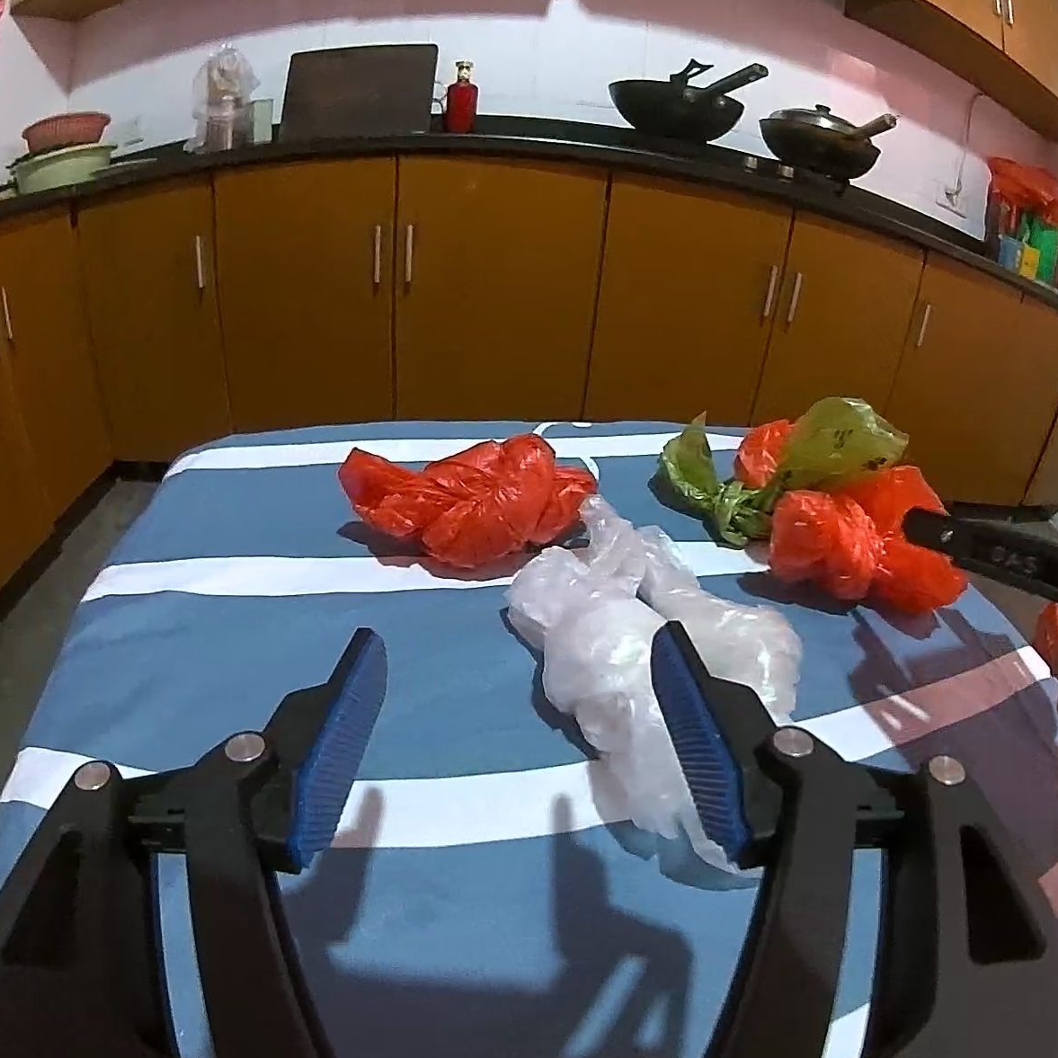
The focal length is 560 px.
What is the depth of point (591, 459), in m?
0.39
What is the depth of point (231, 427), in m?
1.09
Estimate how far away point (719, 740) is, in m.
0.07
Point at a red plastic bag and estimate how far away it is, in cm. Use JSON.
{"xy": [484, 502], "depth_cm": 26.3}
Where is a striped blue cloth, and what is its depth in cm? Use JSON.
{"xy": [484, 920], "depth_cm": 13.7}
